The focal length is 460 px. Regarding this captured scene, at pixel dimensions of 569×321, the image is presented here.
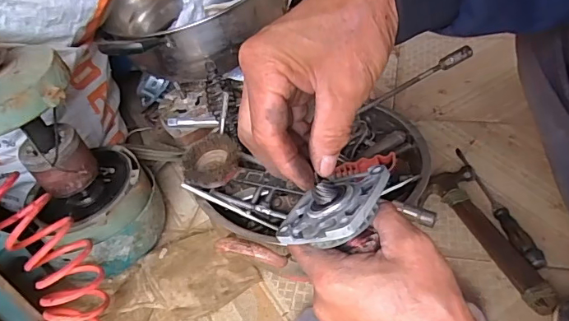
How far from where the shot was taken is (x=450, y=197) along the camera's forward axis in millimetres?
685

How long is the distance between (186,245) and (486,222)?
17.09 inches

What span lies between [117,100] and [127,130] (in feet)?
0.193

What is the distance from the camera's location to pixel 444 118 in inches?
33.47

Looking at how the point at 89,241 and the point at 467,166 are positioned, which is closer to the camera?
the point at 89,241

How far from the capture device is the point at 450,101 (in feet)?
2.878

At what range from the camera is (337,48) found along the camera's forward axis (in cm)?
24.9

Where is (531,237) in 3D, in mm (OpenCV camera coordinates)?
(344, 107, 639)

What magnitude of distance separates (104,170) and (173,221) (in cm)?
13.5

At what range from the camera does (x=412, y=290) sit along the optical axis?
27.1cm

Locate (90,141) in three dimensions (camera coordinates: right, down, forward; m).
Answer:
(-0.326, -0.033, 0.773)

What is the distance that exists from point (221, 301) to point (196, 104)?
0.366m

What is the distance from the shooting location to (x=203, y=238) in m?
0.690

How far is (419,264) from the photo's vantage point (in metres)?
0.278

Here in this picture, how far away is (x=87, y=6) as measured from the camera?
2.056 ft

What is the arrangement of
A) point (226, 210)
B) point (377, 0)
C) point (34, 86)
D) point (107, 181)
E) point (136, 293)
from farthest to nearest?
1. point (107, 181)
2. point (136, 293)
3. point (226, 210)
4. point (34, 86)
5. point (377, 0)

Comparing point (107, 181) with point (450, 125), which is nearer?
point (107, 181)

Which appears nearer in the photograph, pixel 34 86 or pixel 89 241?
pixel 34 86

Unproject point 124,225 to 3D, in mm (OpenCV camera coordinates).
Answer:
(-221, 89, 633)

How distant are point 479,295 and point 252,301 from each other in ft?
0.978

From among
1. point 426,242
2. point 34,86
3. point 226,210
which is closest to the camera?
point 426,242

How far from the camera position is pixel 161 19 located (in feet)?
2.923

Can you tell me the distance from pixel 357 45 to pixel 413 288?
5.69 inches
